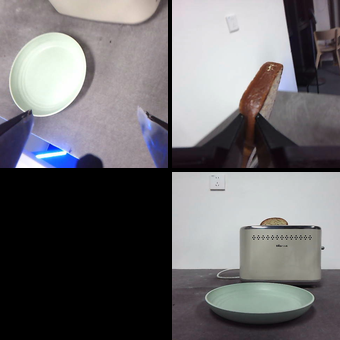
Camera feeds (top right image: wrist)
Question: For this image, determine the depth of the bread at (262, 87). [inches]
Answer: about 5.0 in

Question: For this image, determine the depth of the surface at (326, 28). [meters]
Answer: about 2.992 m

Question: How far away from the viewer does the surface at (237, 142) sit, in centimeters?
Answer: about 9.8 cm

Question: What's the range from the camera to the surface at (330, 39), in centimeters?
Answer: about 296.1 cm

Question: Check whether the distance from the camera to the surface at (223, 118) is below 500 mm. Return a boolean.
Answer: false

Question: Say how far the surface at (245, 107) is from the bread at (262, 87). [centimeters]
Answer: about 2.2 cm

